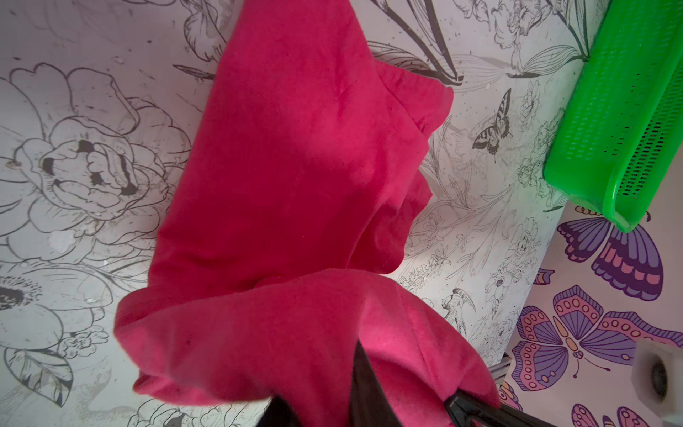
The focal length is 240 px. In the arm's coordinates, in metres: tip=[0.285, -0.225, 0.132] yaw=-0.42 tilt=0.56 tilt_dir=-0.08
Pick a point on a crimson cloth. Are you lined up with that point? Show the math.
Crimson cloth: pixel (302, 194)
Spot straight below the gripper: (262, 245)
Error right in the picture: about 0.033 m
Error up in the picture: about 0.033 m
Picture right, in the arm's axes = (cos(yaw), sin(yaw)) = (cos(-0.42), sin(-0.42)) = (0.913, -0.408)
Picture up, in the arm's axes = (-sin(yaw), cos(yaw)) = (0.408, 0.913)
Move = error right * picture right + error up * picture up = 0.033 * (0.913, -0.408) + 0.033 * (0.408, 0.913) = (0.044, 0.017) m
New position = tip + move = (0.285, -0.225) + (0.044, 0.017) = (0.329, -0.208) m
Length of the move = sqrt(0.044^2 + 0.017^2) = 0.047 m
Lined up (within 0.02 m)? 0.047 >= 0.02, so no
